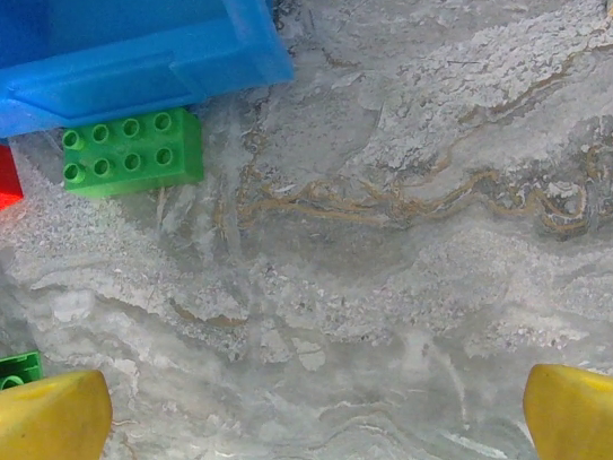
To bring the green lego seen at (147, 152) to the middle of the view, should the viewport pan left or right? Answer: left
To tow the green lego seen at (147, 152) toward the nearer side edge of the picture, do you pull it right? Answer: no
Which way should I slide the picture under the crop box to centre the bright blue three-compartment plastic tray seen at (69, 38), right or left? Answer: right
